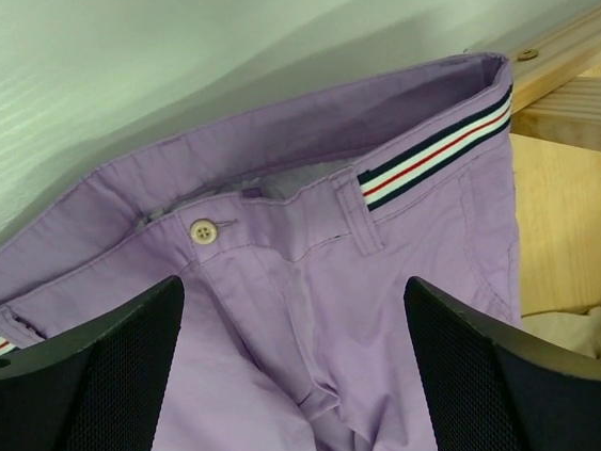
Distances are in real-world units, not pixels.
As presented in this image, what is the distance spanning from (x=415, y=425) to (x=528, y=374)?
264 mm

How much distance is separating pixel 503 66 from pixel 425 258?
0.353 feet

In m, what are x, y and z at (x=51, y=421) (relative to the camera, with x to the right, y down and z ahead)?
(-0.043, 0.034, 0.071)

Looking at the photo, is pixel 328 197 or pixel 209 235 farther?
pixel 209 235

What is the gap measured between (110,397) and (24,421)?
30 millimetres

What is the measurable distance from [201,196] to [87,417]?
169 mm

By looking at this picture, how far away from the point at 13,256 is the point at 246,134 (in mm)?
129

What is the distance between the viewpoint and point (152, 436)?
118 millimetres

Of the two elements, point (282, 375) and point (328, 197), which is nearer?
point (328, 197)

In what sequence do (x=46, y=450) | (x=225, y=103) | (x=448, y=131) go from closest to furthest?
1. (x=46, y=450)
2. (x=448, y=131)
3. (x=225, y=103)

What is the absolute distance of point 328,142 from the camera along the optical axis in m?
0.225

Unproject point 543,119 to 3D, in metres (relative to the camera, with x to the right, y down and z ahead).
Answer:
(0.137, -0.059, 0.235)

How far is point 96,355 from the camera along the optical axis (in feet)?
0.284

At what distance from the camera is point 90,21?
0.666ft

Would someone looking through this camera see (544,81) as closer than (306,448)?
Yes

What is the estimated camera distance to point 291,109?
0.215 meters

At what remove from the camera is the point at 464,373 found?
0.099 meters

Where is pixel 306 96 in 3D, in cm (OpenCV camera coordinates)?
(0.3, -6.5, 21.3)

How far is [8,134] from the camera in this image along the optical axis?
207 millimetres

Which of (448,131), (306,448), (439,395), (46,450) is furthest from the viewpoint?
(306,448)

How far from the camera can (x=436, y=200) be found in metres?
0.216

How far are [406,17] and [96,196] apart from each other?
0.677 ft

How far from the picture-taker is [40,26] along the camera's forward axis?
0.647ft
